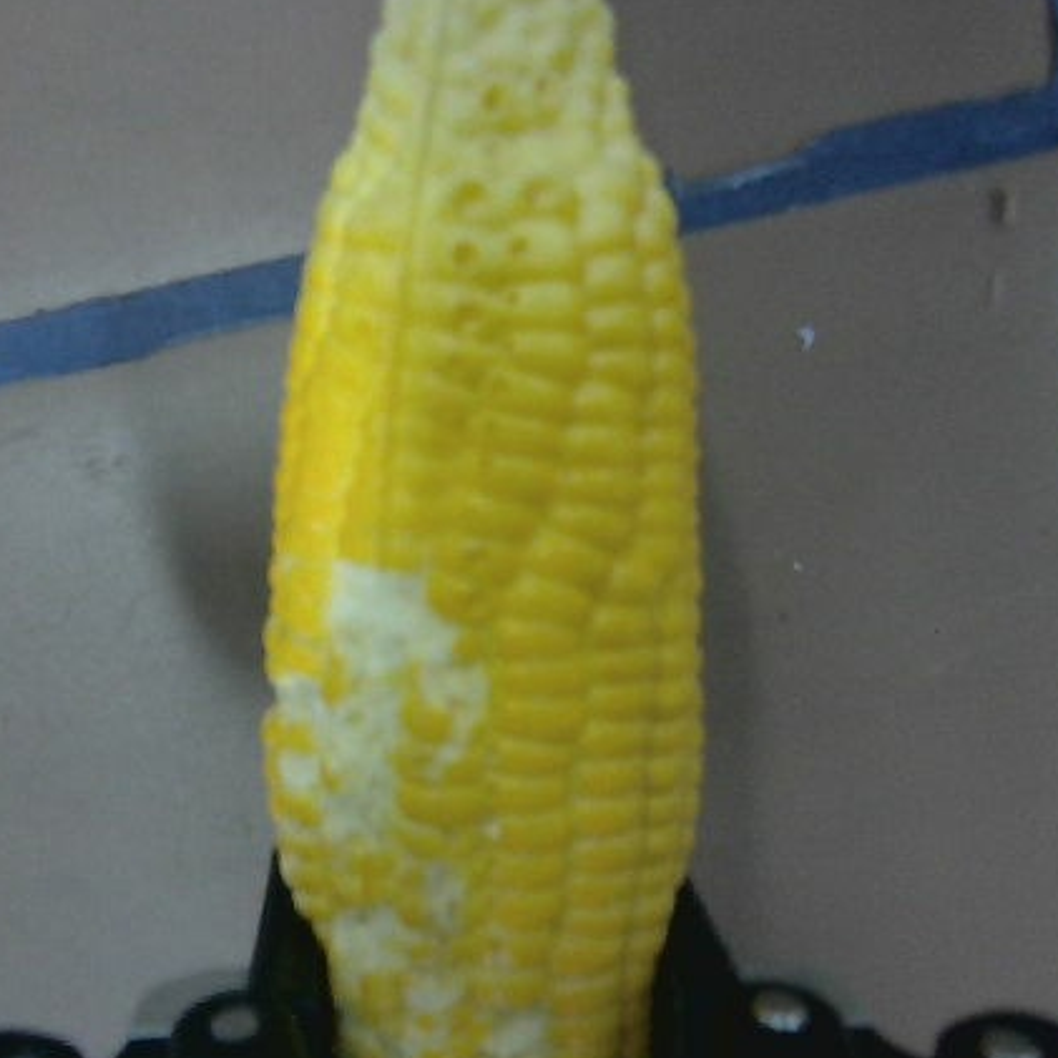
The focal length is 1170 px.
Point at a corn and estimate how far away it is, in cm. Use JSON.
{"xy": [486, 657], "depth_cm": 11.0}
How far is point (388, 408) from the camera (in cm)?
11.0
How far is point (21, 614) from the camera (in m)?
0.190
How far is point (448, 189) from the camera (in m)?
0.108
